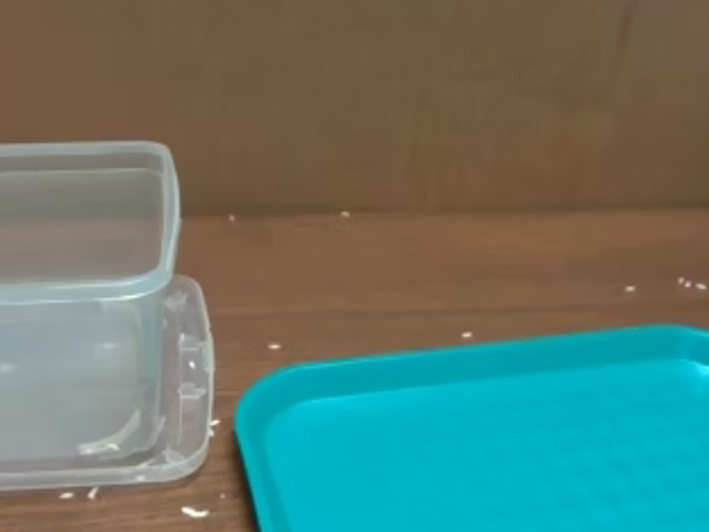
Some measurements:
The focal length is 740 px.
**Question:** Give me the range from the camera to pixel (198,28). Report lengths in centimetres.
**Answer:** 54.7

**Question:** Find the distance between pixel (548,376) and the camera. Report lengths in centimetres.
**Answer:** 43.8

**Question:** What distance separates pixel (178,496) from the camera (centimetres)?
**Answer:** 32.6

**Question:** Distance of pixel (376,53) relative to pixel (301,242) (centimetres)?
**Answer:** 15.3

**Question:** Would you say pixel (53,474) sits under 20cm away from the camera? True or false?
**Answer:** false

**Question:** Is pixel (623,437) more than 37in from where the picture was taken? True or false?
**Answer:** false

